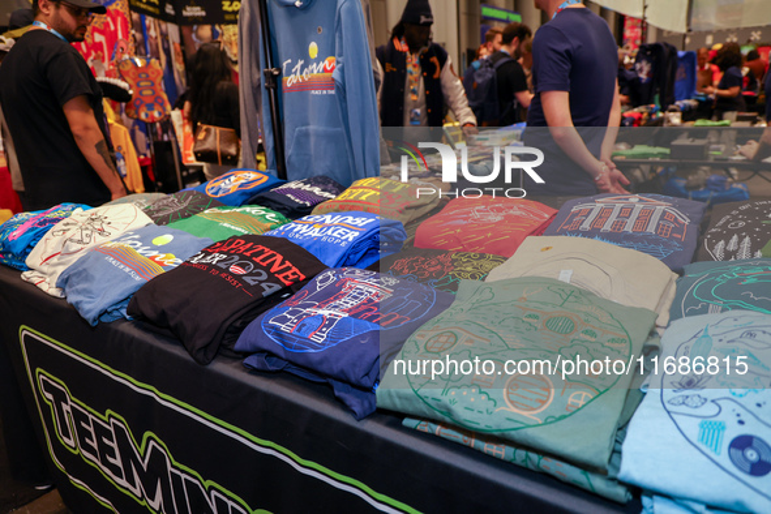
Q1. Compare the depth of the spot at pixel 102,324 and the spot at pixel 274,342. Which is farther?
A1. spot at pixel 102,324

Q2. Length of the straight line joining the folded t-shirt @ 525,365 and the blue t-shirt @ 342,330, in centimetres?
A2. 30

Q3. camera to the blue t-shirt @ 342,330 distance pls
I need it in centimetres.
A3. 106

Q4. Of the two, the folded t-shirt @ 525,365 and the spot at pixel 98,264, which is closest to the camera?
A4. folded t-shirt @ 525,365

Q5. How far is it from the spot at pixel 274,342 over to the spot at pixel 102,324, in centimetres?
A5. 50

